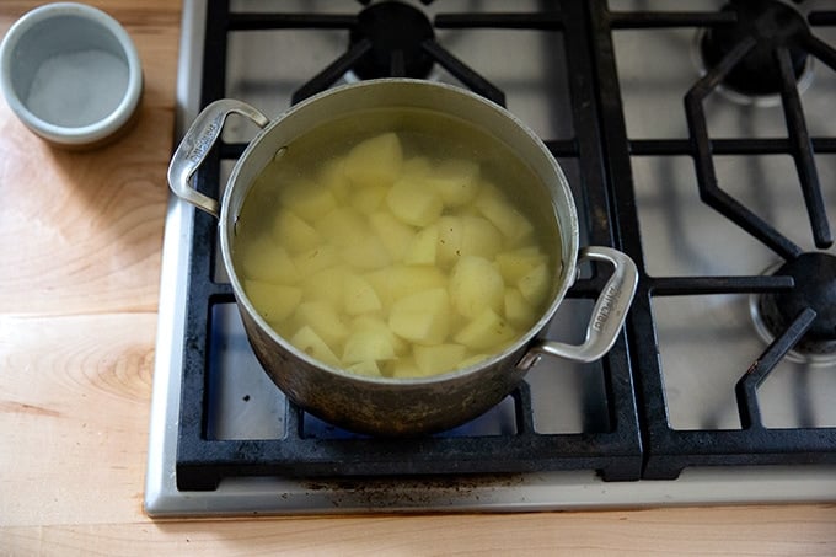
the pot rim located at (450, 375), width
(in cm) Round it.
24 cm
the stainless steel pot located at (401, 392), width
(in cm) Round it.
24 cm
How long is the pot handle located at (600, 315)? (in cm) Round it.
10 cm
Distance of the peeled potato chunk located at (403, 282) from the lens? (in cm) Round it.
107 cm
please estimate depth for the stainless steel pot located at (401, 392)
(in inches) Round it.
39 in
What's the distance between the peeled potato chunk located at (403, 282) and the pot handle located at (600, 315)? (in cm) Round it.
14 cm
